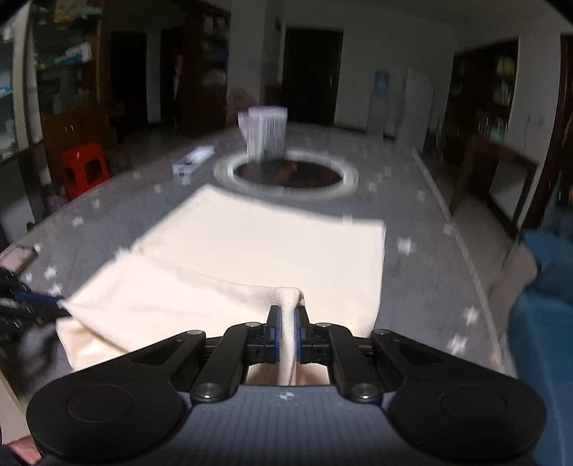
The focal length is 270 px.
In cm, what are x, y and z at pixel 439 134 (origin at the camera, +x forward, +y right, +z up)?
(368.3, 260.0, 192.6)

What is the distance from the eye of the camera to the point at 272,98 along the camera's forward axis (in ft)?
13.149

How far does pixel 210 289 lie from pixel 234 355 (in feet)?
0.429

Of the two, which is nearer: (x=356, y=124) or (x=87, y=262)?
(x=87, y=262)

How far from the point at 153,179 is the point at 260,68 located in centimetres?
397.3

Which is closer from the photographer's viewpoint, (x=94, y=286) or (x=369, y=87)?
(x=94, y=286)

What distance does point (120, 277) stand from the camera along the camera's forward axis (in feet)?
0.644

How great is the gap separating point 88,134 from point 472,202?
386.6cm

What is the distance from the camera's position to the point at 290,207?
41.4cm

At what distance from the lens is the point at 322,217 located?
0.393 meters

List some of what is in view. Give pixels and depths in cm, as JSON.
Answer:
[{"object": "cream sweatshirt", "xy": [269, 244], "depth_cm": 31.4}]

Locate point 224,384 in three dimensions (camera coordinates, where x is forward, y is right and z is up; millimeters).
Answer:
(58, -15, -33)

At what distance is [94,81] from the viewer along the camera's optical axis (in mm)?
1530

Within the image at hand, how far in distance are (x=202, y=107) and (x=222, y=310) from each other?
4.011 meters

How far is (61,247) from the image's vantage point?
284 mm

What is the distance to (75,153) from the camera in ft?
4.612

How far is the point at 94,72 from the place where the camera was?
4.865 feet

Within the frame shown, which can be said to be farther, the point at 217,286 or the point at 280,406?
the point at 217,286
